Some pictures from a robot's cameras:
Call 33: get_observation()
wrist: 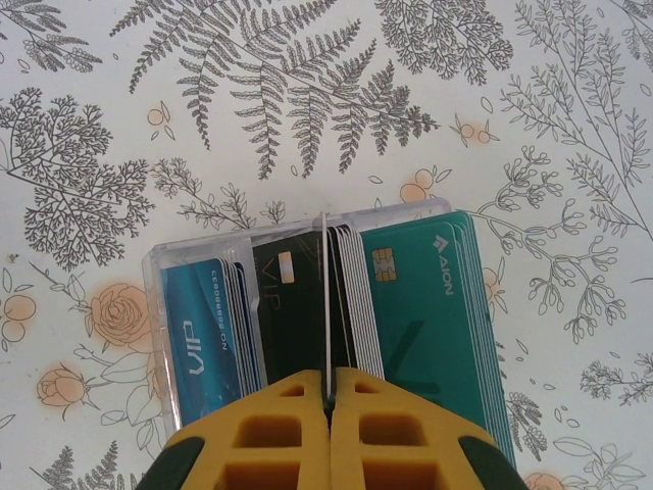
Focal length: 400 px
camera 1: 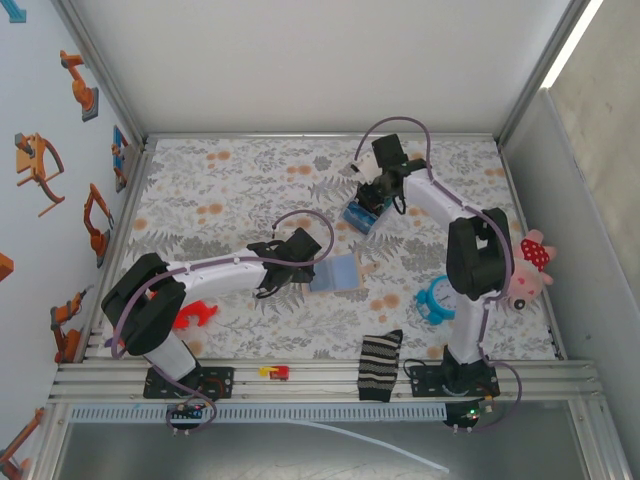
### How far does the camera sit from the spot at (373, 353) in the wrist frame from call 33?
Roughly 12.0 cm from the viewpoint.

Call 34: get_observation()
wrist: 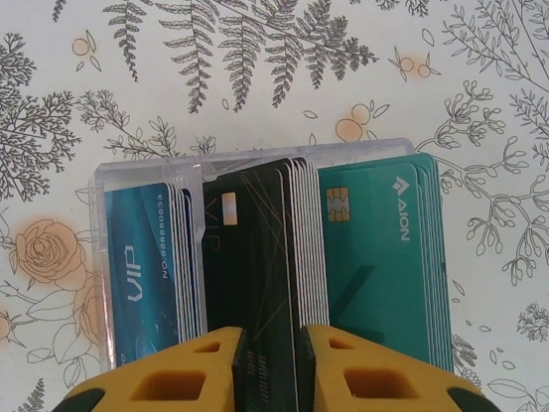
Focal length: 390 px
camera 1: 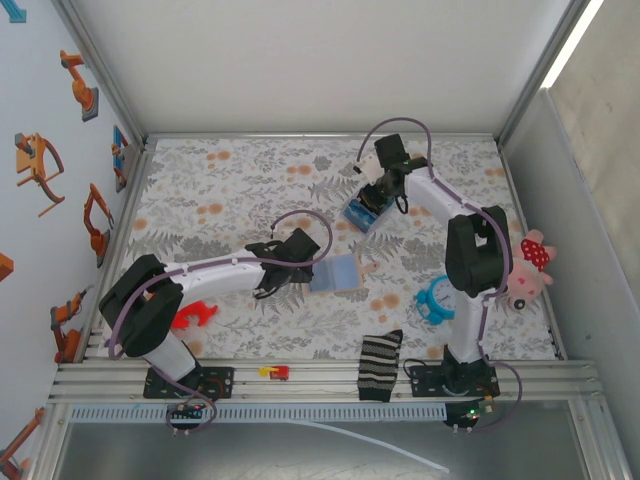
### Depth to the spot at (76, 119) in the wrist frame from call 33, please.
Close to 18.1 cm.

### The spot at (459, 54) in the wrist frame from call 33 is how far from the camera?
Around 20.3 cm.

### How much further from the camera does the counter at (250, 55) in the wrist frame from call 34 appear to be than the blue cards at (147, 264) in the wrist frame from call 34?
Depth difference is 4.8 cm.

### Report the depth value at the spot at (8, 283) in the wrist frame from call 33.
17.3 cm.

